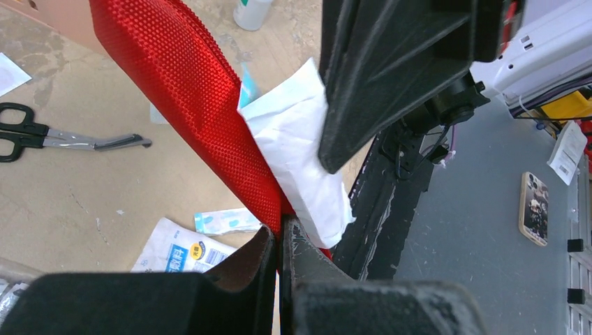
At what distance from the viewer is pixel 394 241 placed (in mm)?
450

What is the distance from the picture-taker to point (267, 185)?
111 mm

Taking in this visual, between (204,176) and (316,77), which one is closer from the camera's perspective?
(316,77)

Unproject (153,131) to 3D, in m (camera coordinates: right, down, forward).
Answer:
(-0.176, -0.047, 0.359)

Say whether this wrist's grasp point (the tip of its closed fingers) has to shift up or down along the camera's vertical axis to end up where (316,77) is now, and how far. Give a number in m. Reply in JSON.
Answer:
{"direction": "up", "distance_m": 0.057}

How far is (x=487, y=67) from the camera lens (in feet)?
1.308

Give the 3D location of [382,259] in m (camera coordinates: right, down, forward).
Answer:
(0.119, 0.128, 0.432)

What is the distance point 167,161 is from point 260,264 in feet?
1.011

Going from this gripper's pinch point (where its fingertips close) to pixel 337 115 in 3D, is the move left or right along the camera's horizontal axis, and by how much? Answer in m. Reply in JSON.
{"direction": "right", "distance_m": 0.021}

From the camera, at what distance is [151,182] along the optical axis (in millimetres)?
340

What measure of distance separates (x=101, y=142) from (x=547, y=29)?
534 mm

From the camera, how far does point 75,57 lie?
0.346m

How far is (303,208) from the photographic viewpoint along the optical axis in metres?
0.120

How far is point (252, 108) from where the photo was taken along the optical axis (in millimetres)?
94

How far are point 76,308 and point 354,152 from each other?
4.07 inches

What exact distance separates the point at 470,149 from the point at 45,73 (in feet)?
2.252

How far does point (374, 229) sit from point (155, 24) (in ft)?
1.362

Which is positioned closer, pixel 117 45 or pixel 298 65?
pixel 117 45

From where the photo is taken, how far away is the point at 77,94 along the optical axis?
33.5 cm

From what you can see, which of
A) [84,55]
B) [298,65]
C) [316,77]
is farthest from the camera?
[298,65]

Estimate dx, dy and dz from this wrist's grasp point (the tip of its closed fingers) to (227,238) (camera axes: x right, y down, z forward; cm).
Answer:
(-7.9, 5.6, 20.8)

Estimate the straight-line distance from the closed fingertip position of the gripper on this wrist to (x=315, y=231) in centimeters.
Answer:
2.3

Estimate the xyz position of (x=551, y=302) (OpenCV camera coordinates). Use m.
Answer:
(0.476, 0.251, 0.564)

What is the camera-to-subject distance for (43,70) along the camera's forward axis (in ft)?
1.074

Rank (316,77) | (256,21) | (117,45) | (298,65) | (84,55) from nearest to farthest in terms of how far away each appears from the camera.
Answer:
(117,45) → (316,77) → (84,55) → (256,21) → (298,65)

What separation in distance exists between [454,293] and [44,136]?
1.300ft

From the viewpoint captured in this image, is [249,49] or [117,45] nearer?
[117,45]
